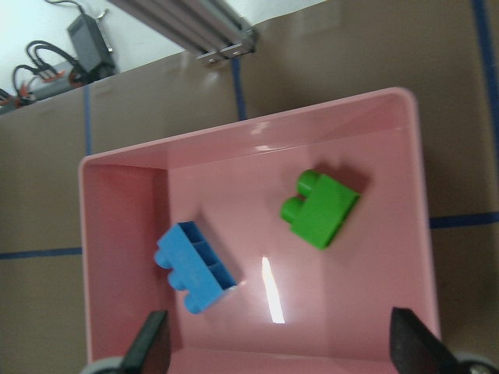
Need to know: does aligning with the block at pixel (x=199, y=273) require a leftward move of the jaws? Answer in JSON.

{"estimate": true}

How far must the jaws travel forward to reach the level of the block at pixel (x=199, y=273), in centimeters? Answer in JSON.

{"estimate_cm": 22.6}

